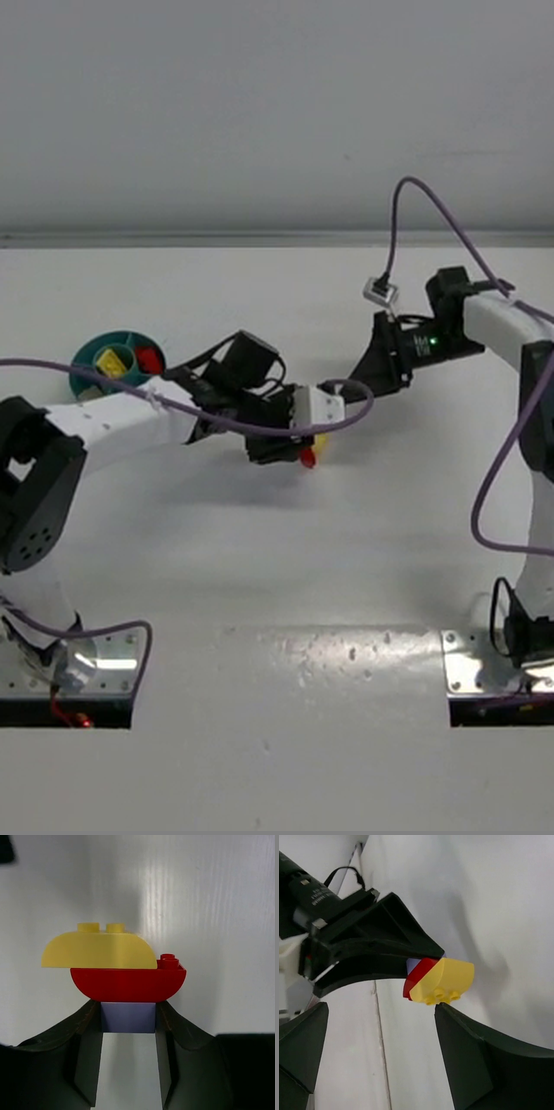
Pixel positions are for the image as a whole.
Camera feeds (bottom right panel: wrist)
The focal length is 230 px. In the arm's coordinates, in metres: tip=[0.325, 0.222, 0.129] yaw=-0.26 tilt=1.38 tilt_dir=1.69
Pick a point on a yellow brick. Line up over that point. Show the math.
Yellow brick: at (450, 978)
Going straight down, the gripper lands at: (514, 1017)
Error right in the image ≈ 0.001 m
Error up in the image ≈ 0.028 m
Image right, in the arm's axes = (cos(yaw), sin(yaw)) = (cos(-0.26), sin(-0.26)) = (0.966, -0.257)
Image up, in the arm's axes = (-sin(yaw), cos(yaw)) = (0.257, 0.966)
Move = error right × image right + error up × image up = 0.001 × (0.966, -0.257) + 0.028 × (0.257, 0.966) = (0.008, 0.027) m
Target = tip + move = (0.325, 0.222) + (0.008, 0.027) = (0.333, 0.249) m
Length of the move = √(0.008² + 0.027²) = 0.028 m
Already lined up (within 0.02 m)? 0.028 ≥ 0.02, so no
